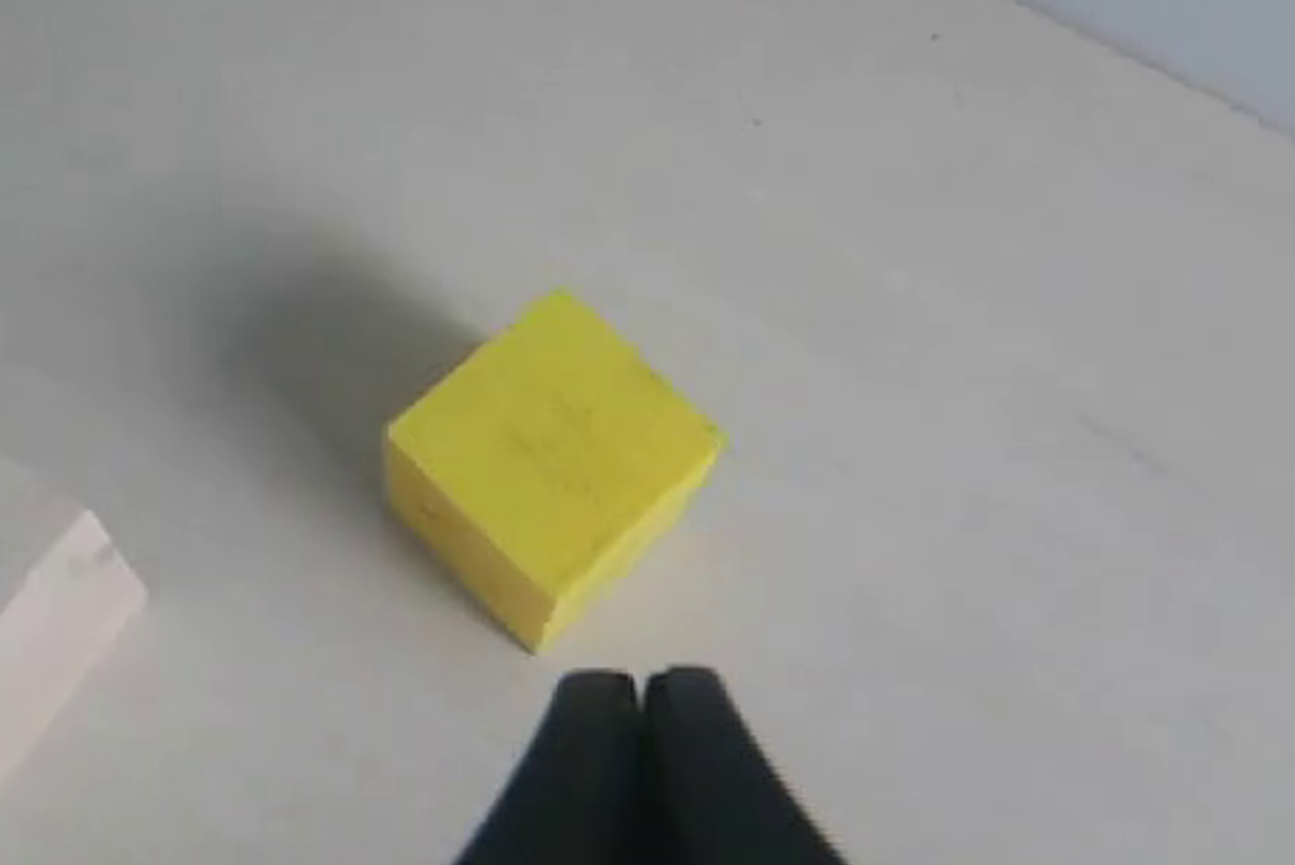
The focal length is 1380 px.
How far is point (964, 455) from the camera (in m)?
0.422
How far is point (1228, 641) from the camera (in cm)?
41.0
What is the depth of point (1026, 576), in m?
0.409
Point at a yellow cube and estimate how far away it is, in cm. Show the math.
Location: (556, 455)
Endpoints: (445, 560), (644, 360)
Apparent size = sqrt((644 - 445)**2 + (560 - 360)**2) = 282 px
True size ~ 7.5 cm
Distance = focal length * true size / apparent size = 1380 * 7.5 / 282 = 36.7 cm
